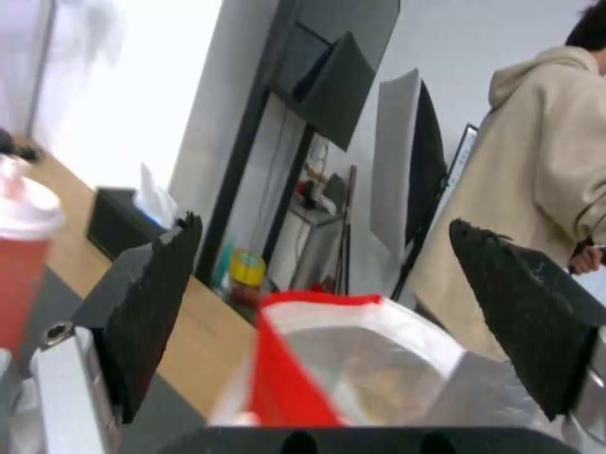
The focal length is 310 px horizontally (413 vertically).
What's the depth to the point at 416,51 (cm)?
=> 249.8 cm
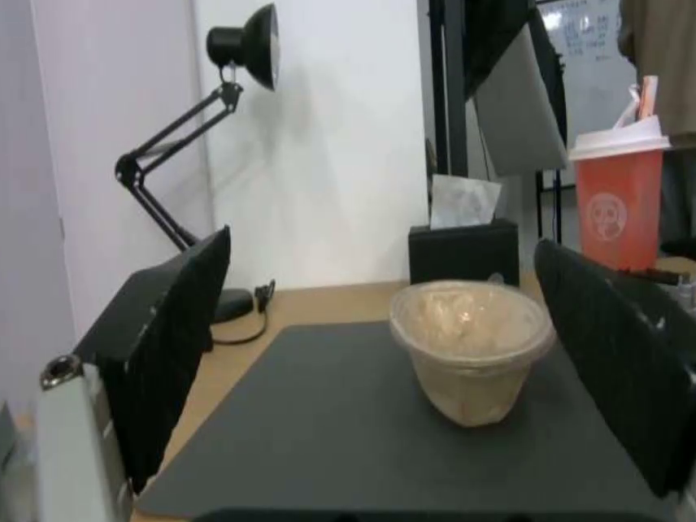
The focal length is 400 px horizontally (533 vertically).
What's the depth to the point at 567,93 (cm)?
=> 272.4 cm
